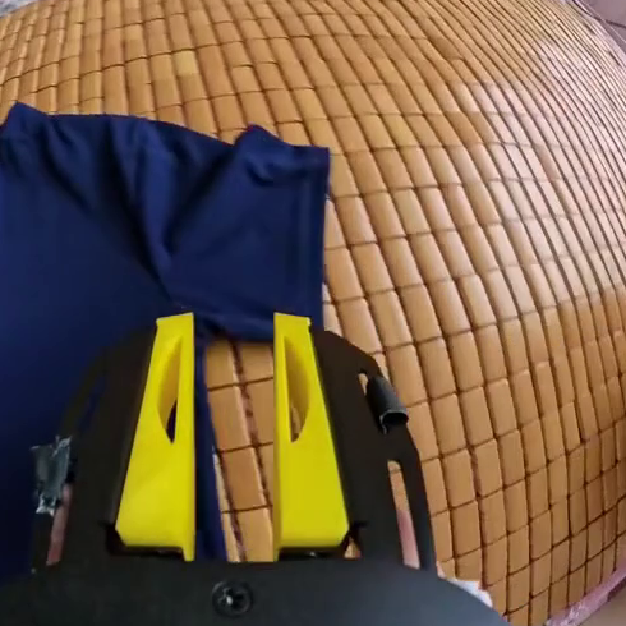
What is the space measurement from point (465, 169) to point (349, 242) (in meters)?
0.149

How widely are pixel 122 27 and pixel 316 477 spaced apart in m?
0.498

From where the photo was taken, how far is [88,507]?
5.3cm

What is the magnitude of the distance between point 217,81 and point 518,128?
0.329 meters

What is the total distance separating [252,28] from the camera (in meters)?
0.325

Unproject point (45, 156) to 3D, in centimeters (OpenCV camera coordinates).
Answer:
(-23.0, -14.4, 24.1)

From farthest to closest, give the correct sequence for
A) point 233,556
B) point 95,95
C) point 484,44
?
point 484,44 > point 95,95 > point 233,556

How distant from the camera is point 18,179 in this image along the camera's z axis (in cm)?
23.7

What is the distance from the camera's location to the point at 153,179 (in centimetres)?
24.9

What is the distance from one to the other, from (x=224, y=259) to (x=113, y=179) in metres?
0.118

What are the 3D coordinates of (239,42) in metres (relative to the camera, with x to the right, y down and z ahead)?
(-0.064, -0.290, 0.317)

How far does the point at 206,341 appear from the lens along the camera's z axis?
9.42 inches

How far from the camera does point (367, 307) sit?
0.876 ft

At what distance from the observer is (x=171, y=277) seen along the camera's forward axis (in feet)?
0.787

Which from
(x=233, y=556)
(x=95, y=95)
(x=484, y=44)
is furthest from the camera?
(x=484, y=44)

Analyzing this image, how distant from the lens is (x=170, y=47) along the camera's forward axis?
0.305 metres

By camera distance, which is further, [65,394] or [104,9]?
[104,9]

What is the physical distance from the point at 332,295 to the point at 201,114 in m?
0.201

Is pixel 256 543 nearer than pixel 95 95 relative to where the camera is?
Yes

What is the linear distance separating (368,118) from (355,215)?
11.0cm

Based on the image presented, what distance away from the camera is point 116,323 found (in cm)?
23.1

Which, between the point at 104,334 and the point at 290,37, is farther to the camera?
the point at 290,37

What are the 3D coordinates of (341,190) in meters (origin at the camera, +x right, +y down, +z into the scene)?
(0.026, -0.099, 0.289)
